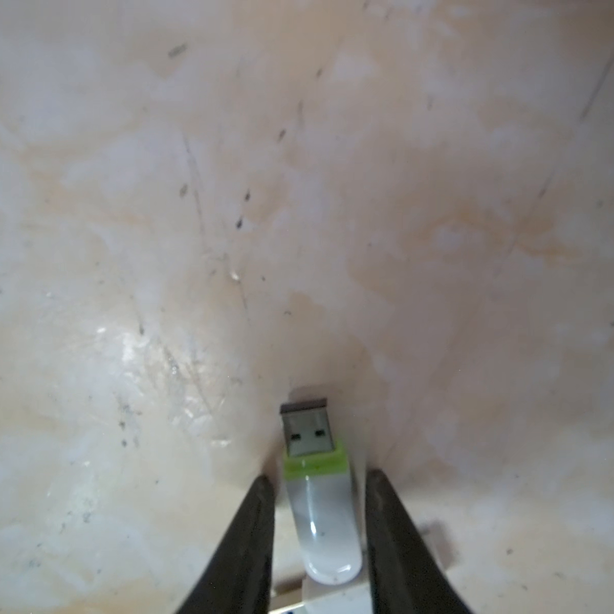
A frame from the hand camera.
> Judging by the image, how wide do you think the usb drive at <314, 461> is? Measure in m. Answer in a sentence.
The width across the usb drive at <314, 461> works out to 0.016 meters.
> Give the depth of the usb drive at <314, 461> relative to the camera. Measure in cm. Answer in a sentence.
The z-distance from the camera to the usb drive at <314, 461> is 8.8 centimeters.
